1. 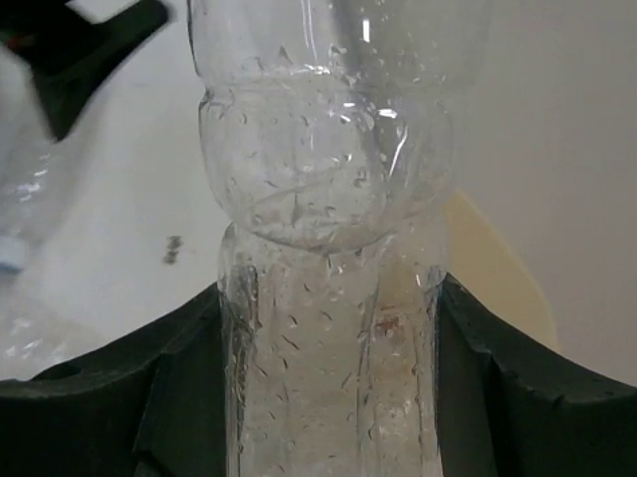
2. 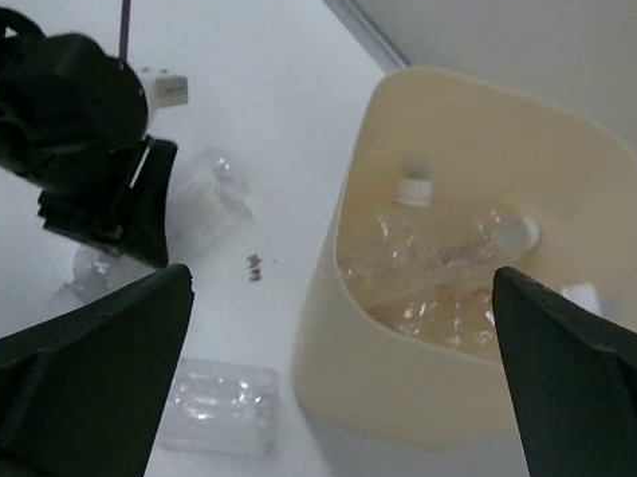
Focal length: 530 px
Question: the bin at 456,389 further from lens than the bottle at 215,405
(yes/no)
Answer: No

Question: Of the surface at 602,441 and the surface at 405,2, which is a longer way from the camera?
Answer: The surface at 405,2

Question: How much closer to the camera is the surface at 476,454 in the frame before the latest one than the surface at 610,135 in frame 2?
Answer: 10.6 inches

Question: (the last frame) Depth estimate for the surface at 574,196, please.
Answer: 15.7 inches

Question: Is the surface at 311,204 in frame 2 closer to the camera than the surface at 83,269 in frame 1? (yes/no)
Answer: No

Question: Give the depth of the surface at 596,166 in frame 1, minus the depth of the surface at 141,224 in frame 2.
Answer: 4.6 inches

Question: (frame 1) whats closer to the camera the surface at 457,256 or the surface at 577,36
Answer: The surface at 457,256

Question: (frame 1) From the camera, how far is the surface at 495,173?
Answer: 25.4 inches

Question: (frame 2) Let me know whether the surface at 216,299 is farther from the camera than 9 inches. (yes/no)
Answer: Yes

